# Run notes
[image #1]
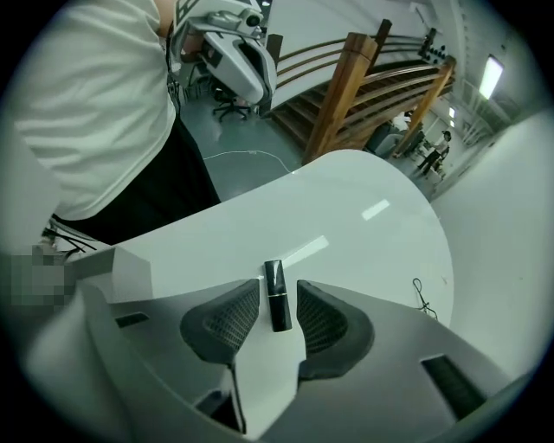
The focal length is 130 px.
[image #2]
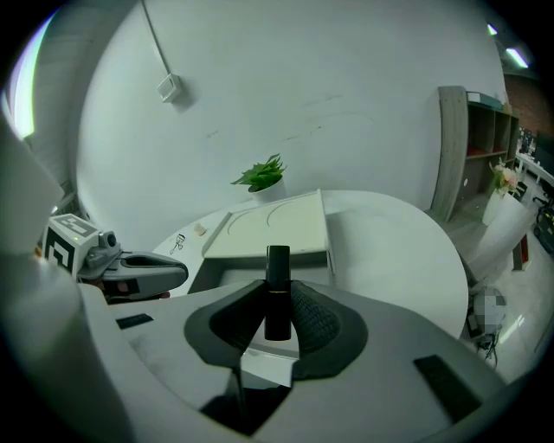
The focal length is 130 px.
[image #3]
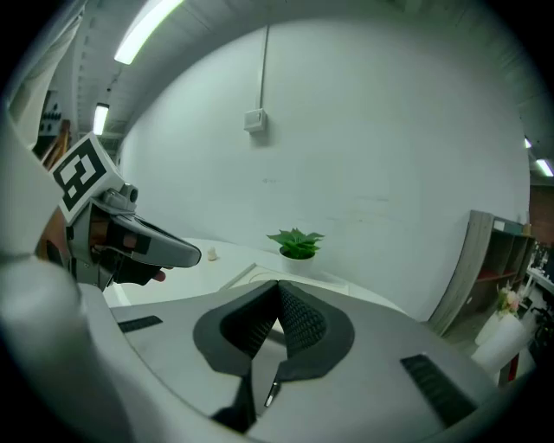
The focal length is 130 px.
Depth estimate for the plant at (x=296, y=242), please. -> ~0.373 m
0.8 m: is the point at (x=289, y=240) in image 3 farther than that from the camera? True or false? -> False
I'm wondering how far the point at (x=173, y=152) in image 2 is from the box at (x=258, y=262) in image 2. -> ~0.655 m
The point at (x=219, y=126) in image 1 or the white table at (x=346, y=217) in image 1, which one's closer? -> The white table at (x=346, y=217) in image 1
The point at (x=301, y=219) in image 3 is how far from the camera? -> ~0.537 m
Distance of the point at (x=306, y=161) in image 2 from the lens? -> ~0.466 m
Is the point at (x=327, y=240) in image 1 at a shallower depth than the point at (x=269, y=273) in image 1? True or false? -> False
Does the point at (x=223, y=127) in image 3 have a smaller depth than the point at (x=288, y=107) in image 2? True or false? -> False
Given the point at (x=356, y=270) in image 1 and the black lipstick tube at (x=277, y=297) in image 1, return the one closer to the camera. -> The black lipstick tube at (x=277, y=297) in image 1
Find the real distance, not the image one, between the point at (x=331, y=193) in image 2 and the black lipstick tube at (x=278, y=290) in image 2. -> ~0.359 m
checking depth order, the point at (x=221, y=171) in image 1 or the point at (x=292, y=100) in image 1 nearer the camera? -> The point at (x=221, y=171) in image 1
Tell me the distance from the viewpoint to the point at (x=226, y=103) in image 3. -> ~0.566 m
